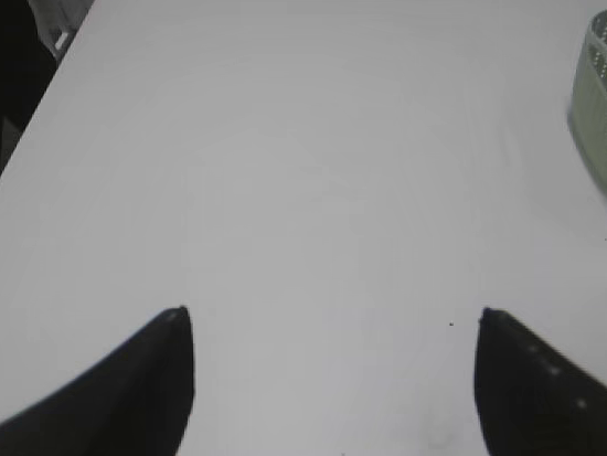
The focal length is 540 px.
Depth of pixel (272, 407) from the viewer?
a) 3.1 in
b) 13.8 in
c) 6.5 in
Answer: b
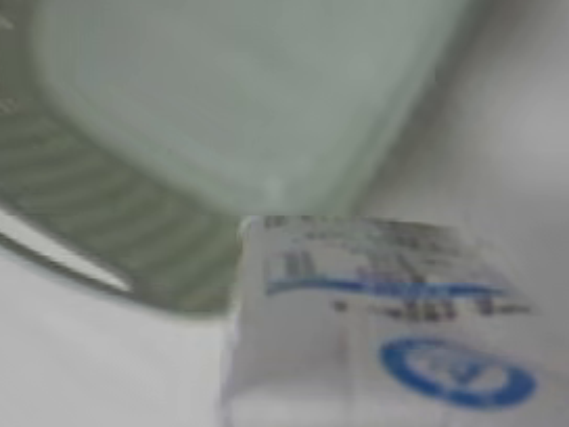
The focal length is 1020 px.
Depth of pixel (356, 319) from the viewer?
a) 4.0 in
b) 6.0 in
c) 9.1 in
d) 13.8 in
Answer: a
